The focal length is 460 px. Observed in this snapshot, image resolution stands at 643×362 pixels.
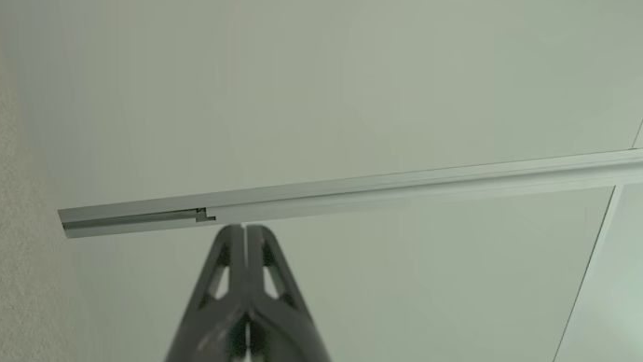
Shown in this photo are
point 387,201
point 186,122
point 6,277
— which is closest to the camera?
point 6,277

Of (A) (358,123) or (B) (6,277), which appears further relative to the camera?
(A) (358,123)

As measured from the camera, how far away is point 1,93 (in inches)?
11.70

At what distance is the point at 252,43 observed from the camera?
26.14 inches

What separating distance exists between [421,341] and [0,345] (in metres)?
0.90

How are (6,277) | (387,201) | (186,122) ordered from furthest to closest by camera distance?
(387,201) → (186,122) → (6,277)

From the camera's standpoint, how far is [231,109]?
27.50 inches

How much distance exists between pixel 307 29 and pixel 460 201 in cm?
44.3

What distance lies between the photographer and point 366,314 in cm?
95.8

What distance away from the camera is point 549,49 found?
80.0 cm

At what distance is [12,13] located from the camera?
556mm

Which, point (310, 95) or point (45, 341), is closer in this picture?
point (45, 341)

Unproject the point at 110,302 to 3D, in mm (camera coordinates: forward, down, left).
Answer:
(802, 229, 395)

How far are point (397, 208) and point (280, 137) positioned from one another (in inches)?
10.68

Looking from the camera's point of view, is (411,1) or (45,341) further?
(411,1)

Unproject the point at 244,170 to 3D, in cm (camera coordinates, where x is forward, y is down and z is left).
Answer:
(75.4, -1.7, 12.9)

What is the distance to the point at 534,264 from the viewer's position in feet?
3.35

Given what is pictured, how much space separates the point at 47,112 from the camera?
62.4 centimetres

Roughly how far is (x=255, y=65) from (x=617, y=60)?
61.2cm

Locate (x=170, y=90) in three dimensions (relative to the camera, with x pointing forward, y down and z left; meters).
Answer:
(0.659, -0.133, 0.223)

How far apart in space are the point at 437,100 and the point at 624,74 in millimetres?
338

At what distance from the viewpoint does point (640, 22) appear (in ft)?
2.69

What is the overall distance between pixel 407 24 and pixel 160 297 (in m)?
0.63
